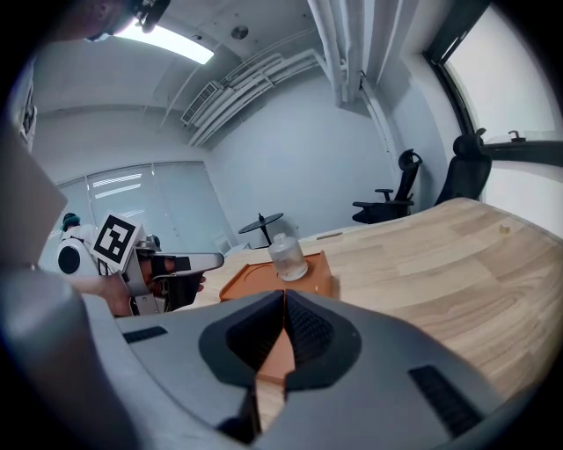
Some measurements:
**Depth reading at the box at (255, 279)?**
Looks like 0.32 m.

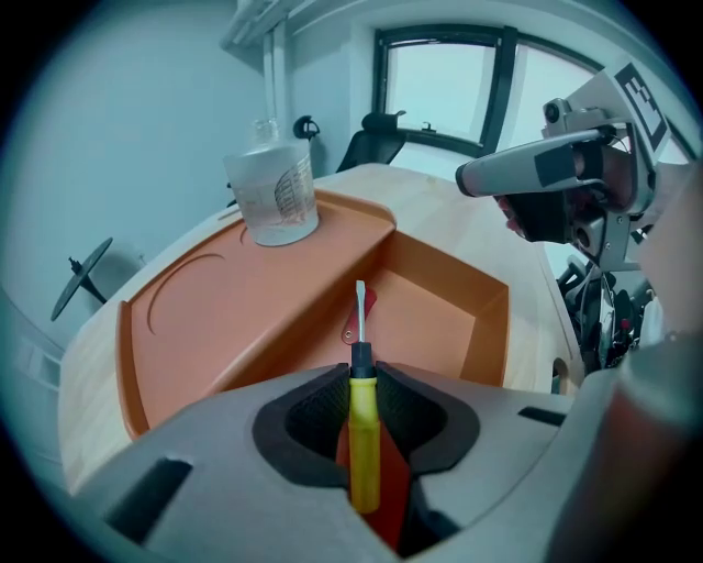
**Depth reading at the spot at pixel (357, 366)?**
Looks like 0.10 m.

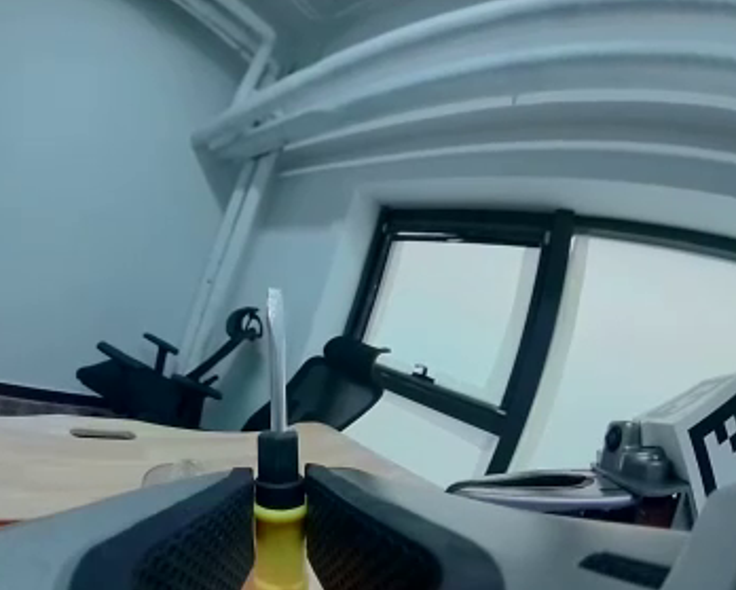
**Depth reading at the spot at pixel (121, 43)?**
Looks like 1.32 m.

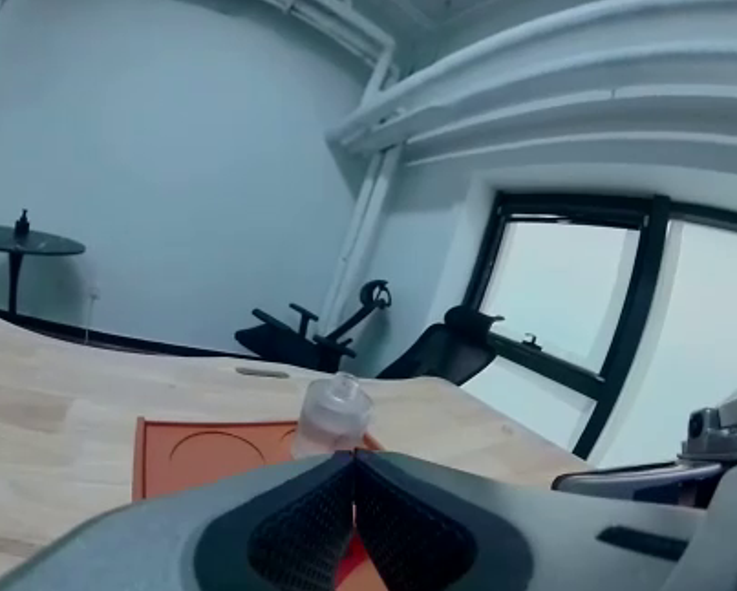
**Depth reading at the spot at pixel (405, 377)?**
Looks like 1.26 m.

